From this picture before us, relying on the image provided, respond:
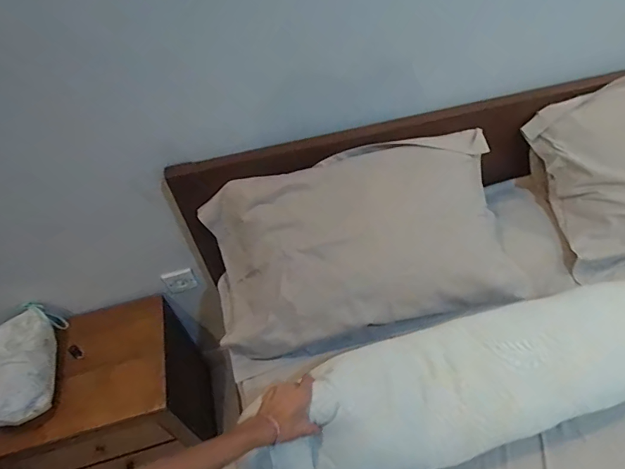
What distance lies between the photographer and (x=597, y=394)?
76.6 cm

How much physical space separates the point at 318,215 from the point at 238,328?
0.979ft

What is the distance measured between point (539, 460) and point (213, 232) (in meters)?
0.813

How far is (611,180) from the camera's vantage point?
0.981 m

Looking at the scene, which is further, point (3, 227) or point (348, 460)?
point (3, 227)

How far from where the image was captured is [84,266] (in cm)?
108.2

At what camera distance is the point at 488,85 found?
1.274 meters

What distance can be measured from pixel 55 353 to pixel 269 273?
0.607m

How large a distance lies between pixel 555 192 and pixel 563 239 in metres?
0.122

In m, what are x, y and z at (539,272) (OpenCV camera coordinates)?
(0.564, 0.093, 1.044)

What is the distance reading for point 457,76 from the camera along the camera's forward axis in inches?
48.21

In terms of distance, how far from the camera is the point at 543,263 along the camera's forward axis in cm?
105.3

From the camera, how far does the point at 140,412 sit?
1.065 m

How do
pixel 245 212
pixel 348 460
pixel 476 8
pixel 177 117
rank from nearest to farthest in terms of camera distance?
pixel 348 460, pixel 177 117, pixel 245 212, pixel 476 8

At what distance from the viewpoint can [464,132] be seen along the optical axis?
103.0 cm

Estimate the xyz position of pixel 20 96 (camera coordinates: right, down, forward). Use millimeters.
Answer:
(-384, -182, 588)

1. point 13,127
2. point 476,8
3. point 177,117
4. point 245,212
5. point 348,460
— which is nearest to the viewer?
point 13,127

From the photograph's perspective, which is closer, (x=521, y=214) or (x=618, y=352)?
(x=618, y=352)

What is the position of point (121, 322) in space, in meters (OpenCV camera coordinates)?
(-0.516, 0.239, 1.196)

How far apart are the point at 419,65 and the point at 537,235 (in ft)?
1.793

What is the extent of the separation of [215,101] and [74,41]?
1.202ft

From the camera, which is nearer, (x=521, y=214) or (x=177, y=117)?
(x=177, y=117)

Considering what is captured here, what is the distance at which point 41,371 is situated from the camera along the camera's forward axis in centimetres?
106.3
